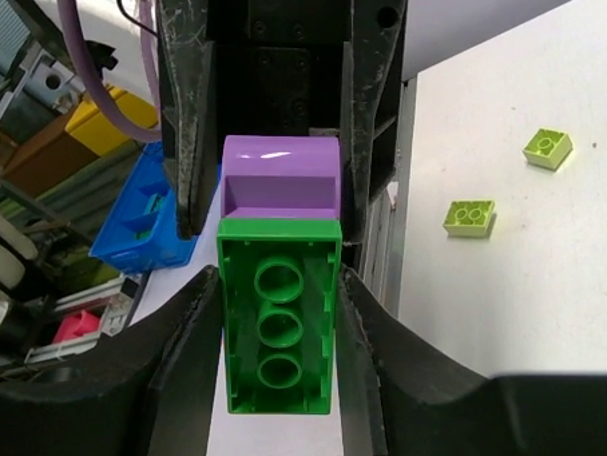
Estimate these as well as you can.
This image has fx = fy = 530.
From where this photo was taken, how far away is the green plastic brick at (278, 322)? 5.8 in.
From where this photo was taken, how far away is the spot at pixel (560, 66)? 23.2 in.
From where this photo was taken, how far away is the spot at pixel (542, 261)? 18.5 in.
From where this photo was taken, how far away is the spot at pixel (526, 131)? 22.4 in.
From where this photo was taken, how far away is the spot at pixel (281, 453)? 20.8 in.
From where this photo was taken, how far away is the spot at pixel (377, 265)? 23.7 in.
